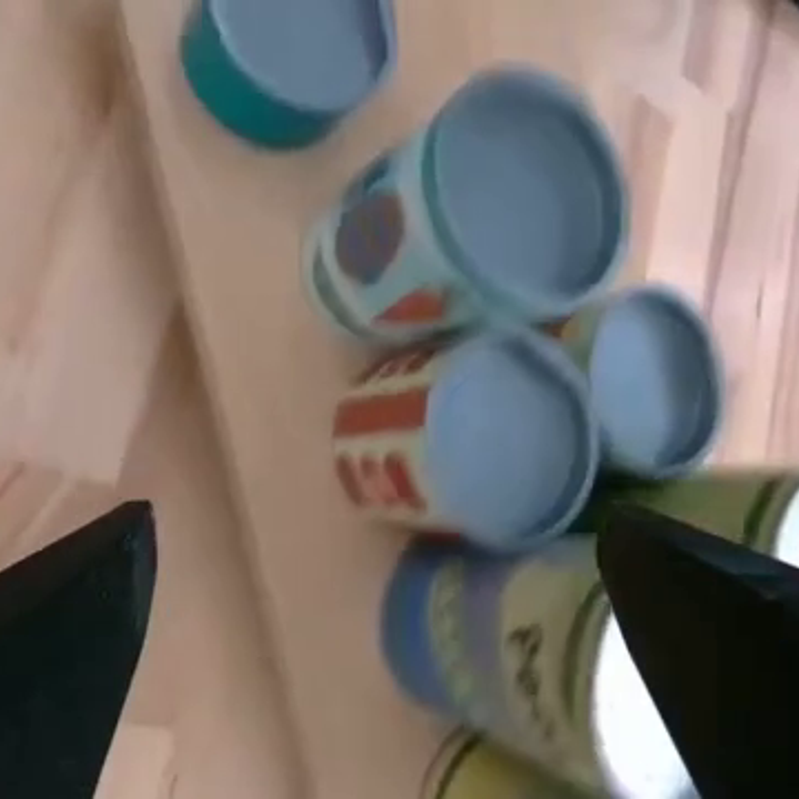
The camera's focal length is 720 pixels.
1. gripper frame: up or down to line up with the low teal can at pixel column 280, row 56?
up
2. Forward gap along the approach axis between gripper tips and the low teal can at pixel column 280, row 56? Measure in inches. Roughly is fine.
6
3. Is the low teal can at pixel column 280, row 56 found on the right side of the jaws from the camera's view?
no
